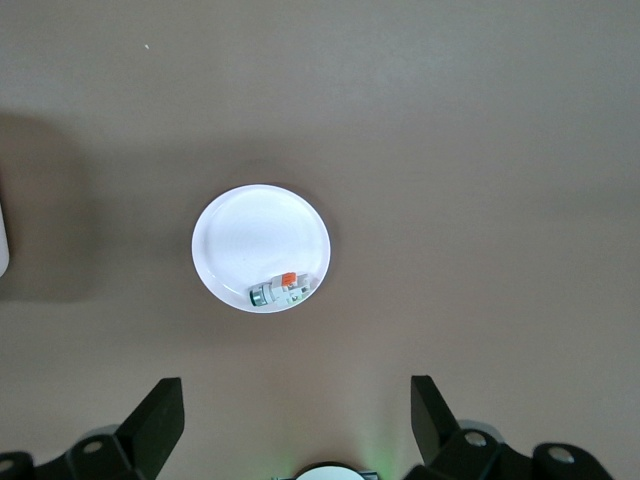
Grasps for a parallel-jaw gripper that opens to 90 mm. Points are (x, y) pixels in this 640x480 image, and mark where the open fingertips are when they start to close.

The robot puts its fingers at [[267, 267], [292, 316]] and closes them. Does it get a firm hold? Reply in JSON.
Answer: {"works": true}

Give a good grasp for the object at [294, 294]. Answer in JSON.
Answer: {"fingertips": [[268, 266], [283, 318]]}

